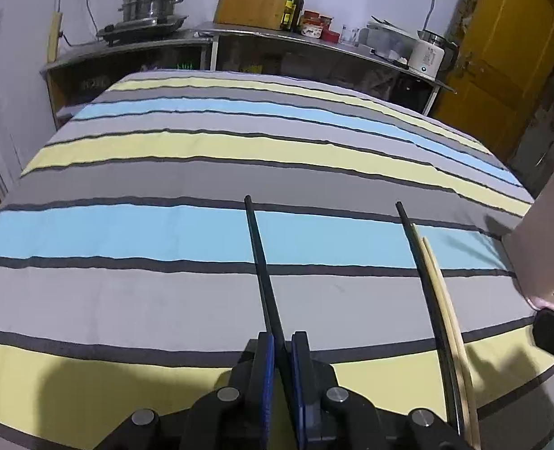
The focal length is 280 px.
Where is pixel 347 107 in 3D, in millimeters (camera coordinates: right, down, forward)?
(102, -178, 378)

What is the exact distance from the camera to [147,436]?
5.1 centimetres

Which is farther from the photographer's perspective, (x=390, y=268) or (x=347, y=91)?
(x=347, y=91)

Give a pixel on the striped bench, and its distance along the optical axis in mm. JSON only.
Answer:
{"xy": [129, 232], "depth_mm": 152}

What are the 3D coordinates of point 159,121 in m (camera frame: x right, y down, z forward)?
(-0.121, -0.112, 0.258)

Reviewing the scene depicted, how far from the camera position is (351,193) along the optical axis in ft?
0.708

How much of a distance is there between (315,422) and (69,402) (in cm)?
11.0

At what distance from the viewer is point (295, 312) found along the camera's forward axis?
0.442ft

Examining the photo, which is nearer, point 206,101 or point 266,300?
point 266,300

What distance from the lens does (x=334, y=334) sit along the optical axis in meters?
0.129

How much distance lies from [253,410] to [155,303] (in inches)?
3.12

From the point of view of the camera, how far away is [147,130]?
24.1 cm

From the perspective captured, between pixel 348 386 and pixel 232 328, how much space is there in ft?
0.204

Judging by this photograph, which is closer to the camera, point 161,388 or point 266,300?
point 161,388

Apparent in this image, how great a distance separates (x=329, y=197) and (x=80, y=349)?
189 mm

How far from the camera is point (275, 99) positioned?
346mm

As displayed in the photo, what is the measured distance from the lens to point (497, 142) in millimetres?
1389

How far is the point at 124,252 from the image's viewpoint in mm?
142
